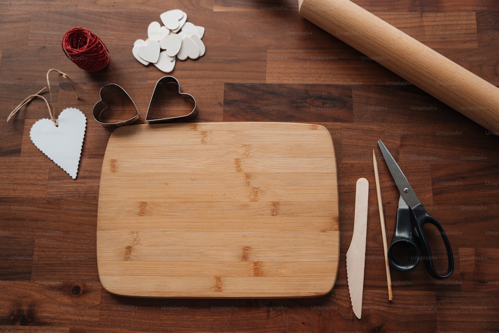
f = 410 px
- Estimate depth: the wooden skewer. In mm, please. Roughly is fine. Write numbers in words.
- Four hundred ninety-nine millimetres
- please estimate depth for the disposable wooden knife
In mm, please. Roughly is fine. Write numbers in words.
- Four hundred ninety-eight millimetres
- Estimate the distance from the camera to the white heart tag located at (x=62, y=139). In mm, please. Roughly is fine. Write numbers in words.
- Five hundred twenty-three millimetres
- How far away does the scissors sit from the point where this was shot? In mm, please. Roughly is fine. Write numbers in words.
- Four hundred ninety-seven millimetres
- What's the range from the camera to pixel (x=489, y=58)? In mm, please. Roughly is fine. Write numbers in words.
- Five hundred twenty-five millimetres
